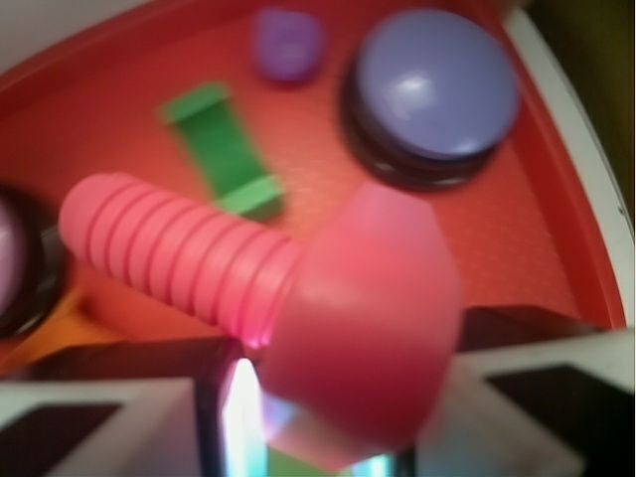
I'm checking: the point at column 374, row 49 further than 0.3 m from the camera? no
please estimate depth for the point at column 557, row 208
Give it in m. 0.160 m
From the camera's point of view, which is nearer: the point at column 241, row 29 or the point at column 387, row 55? the point at column 387, row 55
